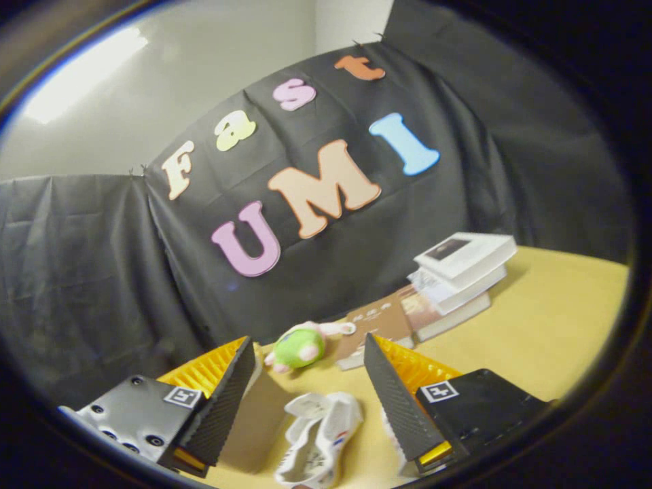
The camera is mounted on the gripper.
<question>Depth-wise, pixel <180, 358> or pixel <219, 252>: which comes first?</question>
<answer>Pixel <180, 358>.</answer>
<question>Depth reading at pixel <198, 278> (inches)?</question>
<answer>40.3in.</answer>
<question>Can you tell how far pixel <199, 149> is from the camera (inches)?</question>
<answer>40.8in.</answer>
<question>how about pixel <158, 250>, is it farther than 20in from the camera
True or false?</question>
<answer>True.</answer>
